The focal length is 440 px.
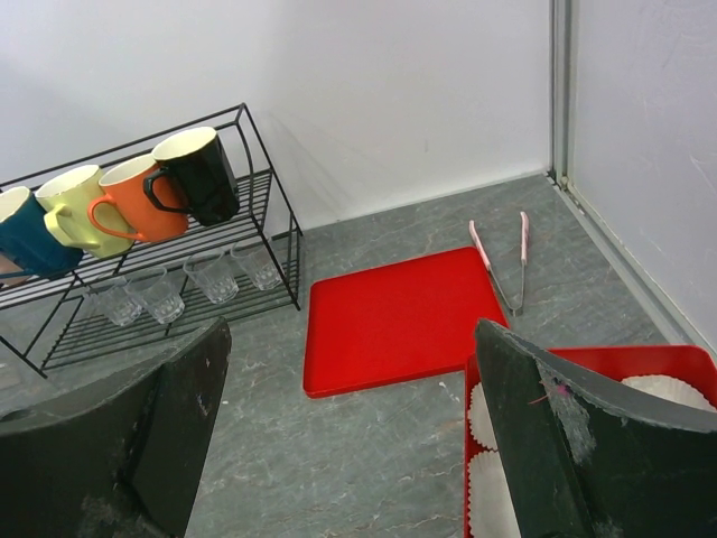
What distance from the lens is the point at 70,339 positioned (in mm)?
736

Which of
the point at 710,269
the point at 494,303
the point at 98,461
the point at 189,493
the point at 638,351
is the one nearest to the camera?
the point at 98,461

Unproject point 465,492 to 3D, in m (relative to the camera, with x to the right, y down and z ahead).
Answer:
(0.090, 0.183, 0.357)

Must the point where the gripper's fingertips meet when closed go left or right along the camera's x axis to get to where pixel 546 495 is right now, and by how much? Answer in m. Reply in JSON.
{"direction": "right", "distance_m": 0.044}

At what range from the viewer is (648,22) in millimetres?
448

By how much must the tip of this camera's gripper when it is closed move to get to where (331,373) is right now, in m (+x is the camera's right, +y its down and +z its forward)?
(-0.029, 0.104, 0.379)

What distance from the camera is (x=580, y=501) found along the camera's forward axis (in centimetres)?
8.1

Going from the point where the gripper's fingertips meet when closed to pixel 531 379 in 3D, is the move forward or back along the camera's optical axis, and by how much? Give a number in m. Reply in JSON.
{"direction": "back", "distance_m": 0.046}

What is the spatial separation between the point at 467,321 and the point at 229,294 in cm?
36.0

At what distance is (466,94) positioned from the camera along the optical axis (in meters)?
0.686

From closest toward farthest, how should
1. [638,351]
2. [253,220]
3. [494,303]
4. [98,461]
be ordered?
[98,461], [638,351], [494,303], [253,220]

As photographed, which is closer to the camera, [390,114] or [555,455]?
[555,455]

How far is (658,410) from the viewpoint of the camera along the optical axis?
7.4 centimetres

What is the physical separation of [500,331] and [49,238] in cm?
62.4

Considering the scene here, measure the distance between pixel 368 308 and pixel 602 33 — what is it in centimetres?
45.4

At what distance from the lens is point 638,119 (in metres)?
0.501

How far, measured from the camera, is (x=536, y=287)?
545 millimetres

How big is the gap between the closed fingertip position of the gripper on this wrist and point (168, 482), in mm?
70

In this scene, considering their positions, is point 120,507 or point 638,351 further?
point 638,351

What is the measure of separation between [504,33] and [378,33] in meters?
0.185

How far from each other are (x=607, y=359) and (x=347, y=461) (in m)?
0.267

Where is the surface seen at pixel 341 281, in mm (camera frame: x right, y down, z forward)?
(-23, 17, 650)

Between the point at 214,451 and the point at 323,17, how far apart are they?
586 millimetres

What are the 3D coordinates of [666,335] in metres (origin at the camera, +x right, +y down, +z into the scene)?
(0.320, 0.068, 0.448)

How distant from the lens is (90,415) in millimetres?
74

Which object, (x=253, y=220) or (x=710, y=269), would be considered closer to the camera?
(x=710, y=269)

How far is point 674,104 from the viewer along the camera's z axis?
0.432 meters
